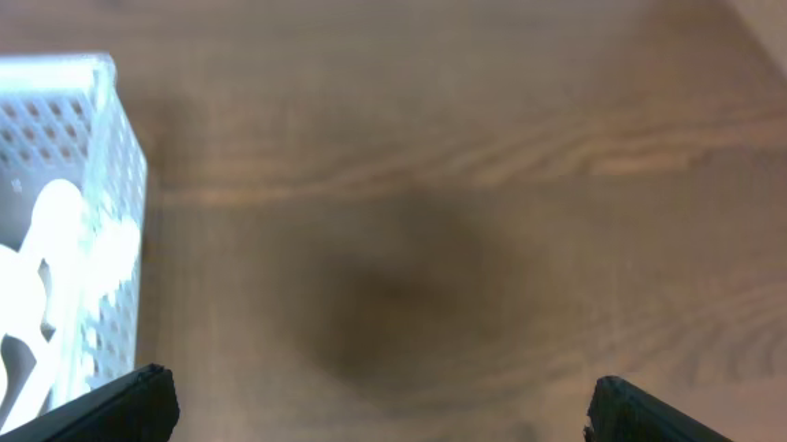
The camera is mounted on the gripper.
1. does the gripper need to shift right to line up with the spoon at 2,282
No
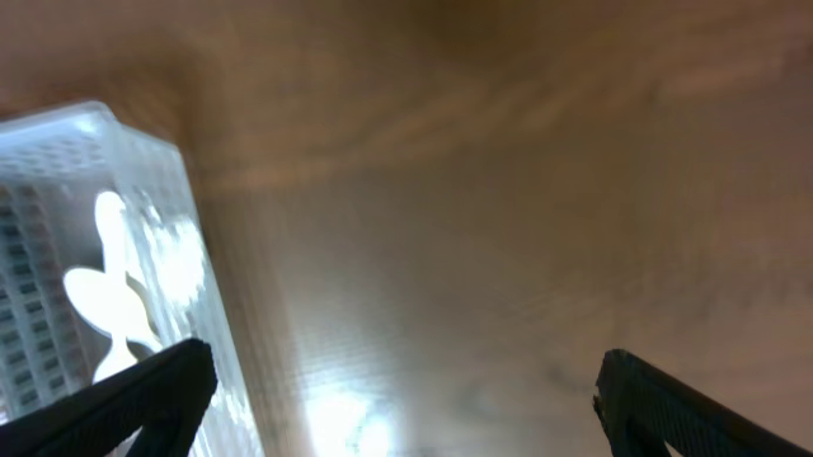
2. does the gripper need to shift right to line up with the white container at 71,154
No
